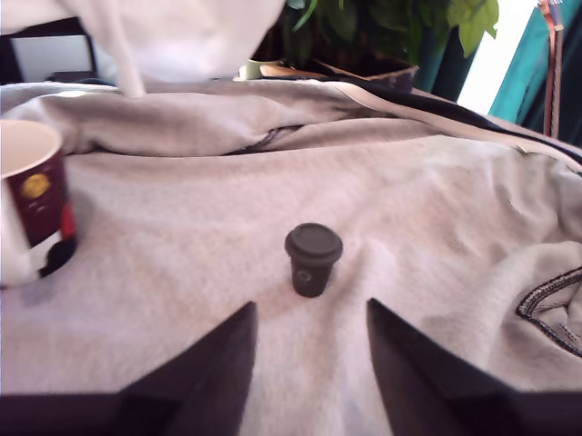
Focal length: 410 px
The z-distance from the camera to the grey coffee capsule seen at column 314, row 259 is 20.3 centimetres.
The z-distance from the camera to the surface at column 244, row 211 is 31.4 centimetres.
The z-distance from the camera to the surface at column 536, row 235 is 29.6 centimetres.
The z-distance from the camera to the surface at column 370, row 252 is 26.7 centimetres.
